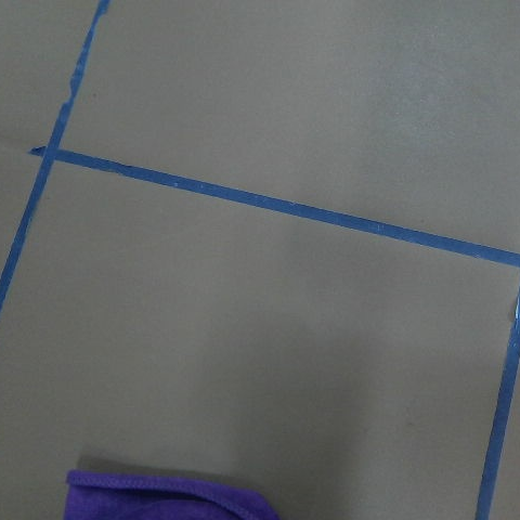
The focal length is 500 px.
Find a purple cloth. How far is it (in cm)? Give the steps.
Location: (99, 495)
Edge pixels: (68, 495), (258, 495)
Span in the image = 258 - 68 = 190 px
True span: about 13.5 cm
Depth = focal length * true span / span in the image = 500 * 13.5 / 190 = 35.5 cm
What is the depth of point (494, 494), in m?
0.36
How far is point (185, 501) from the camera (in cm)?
35.2
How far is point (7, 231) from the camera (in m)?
0.41
